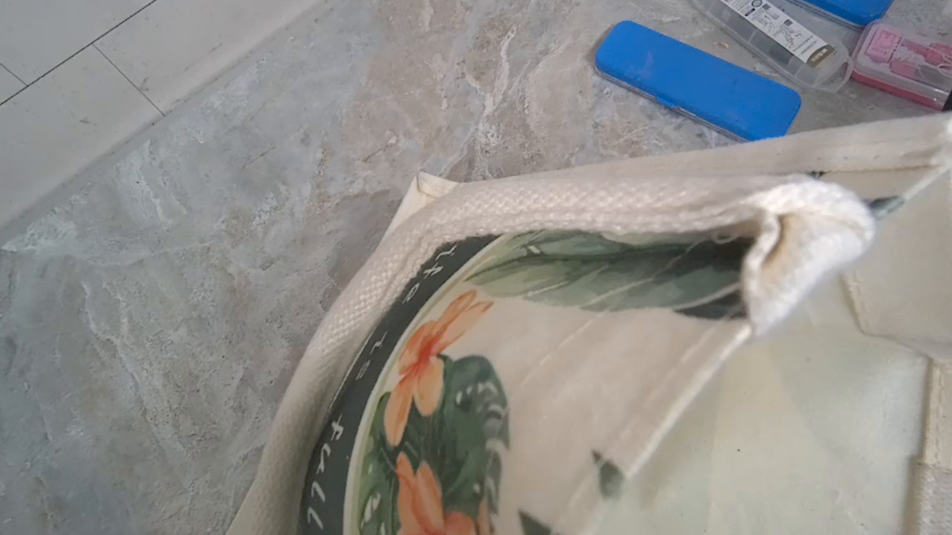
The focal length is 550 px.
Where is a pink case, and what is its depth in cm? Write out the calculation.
Position in the image: (905, 61)
Endpoints: (898, 96), (920, 34)
Size in the image = sqrt((920 - 898)^2 + (96 - 34)^2) = 66 px
Actual size: about 5.0 cm
Depth = focal length * actual size / size in the image = 550 * 5.0 / 66 = 41.7 cm
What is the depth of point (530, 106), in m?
0.455
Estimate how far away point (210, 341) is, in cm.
40.8
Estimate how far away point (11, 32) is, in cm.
41.7
